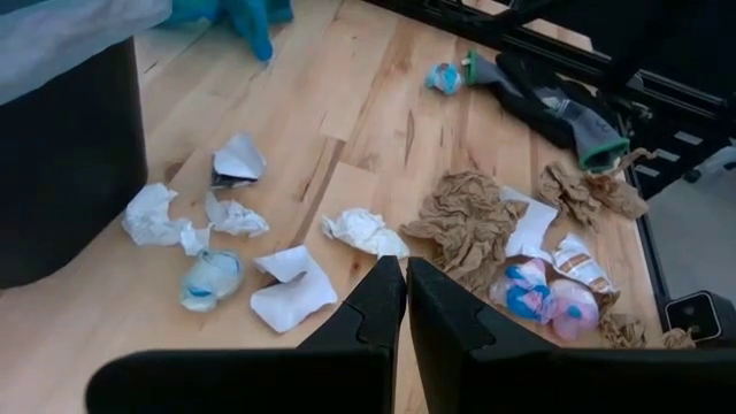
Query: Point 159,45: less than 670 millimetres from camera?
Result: yes
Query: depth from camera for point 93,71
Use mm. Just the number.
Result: 214
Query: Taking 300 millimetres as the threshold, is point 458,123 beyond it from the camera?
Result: yes
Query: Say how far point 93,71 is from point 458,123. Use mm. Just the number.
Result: 388
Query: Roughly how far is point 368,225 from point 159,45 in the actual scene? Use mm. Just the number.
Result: 339
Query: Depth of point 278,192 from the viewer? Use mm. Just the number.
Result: 355
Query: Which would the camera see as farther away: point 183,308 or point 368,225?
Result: point 368,225
